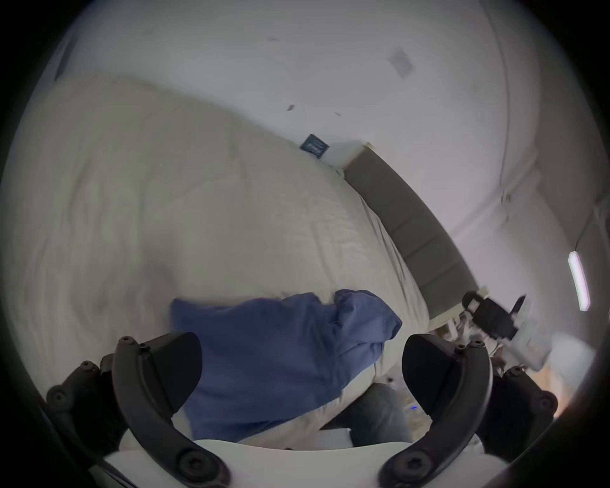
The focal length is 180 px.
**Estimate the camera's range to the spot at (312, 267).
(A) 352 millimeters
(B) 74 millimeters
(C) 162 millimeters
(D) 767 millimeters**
A

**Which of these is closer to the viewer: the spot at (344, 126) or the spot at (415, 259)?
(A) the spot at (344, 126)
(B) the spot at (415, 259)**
B

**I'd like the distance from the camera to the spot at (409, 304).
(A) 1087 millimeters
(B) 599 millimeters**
B

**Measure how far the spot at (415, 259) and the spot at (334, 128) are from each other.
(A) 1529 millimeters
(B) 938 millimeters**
B

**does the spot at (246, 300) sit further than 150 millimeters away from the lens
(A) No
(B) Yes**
B

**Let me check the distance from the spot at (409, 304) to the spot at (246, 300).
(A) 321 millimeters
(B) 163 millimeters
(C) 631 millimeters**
C

